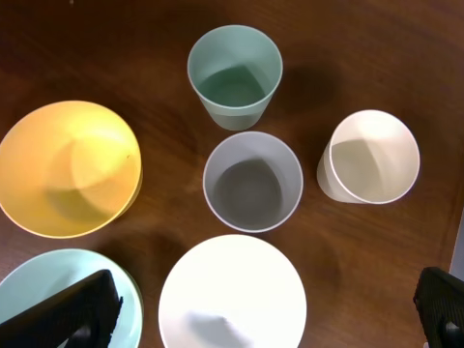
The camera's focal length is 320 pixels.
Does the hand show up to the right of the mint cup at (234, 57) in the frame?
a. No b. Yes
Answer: b
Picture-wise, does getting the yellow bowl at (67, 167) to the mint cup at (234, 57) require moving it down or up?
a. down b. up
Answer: b
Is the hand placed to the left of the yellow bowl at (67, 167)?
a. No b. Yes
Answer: a
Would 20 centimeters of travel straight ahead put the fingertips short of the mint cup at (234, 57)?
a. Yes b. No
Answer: a
